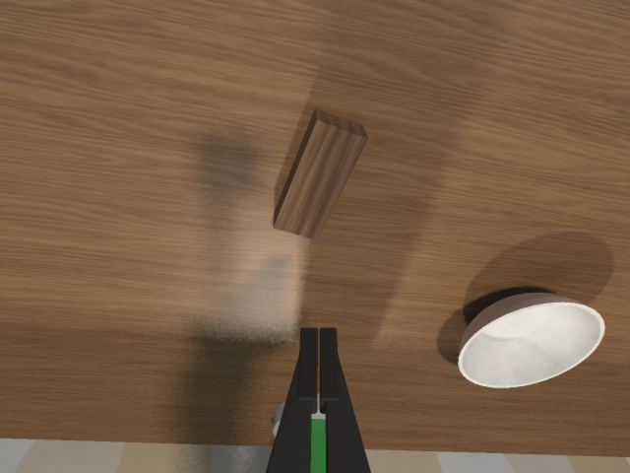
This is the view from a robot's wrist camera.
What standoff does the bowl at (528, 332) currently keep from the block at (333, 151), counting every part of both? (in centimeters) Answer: 15
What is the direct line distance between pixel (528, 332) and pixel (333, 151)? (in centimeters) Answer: 26
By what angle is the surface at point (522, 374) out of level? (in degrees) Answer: 65
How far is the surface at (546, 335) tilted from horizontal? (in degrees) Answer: 40
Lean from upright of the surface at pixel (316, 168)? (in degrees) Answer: 90
